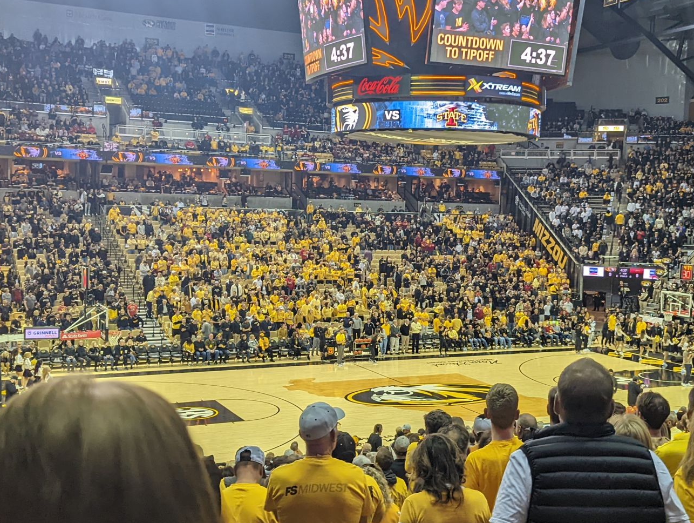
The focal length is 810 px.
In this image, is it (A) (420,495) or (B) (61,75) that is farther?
(B) (61,75)

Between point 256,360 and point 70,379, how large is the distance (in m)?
22.5

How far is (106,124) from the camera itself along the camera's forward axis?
36.1 metres

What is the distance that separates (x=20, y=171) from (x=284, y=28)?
55.6ft

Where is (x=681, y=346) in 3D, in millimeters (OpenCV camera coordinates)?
(9935, 2524, 23623)

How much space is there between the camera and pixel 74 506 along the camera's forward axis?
1.03 metres

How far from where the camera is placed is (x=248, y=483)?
451cm

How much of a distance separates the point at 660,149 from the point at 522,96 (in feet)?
80.9

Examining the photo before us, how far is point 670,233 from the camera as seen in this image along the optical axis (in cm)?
3317

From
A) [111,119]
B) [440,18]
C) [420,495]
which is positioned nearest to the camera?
[420,495]

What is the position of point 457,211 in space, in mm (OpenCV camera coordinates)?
(5342, -2405, 38725)

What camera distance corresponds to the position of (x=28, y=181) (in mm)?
34037

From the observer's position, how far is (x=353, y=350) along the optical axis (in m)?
24.6

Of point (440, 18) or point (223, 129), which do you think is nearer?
point (440, 18)

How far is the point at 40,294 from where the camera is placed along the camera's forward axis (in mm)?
22632

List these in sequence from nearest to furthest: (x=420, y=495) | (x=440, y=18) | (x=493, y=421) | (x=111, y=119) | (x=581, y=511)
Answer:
(x=581, y=511) < (x=420, y=495) < (x=493, y=421) < (x=440, y=18) < (x=111, y=119)

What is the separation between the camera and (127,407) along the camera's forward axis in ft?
3.50

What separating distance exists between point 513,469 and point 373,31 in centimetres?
1599

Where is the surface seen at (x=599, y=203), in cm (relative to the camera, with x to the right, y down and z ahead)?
(1187, -272, 3742)

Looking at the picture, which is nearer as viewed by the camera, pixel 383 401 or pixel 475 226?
pixel 383 401

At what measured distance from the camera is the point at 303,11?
19828mm

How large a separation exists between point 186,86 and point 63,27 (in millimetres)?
6479

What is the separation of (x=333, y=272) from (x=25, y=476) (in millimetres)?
27637
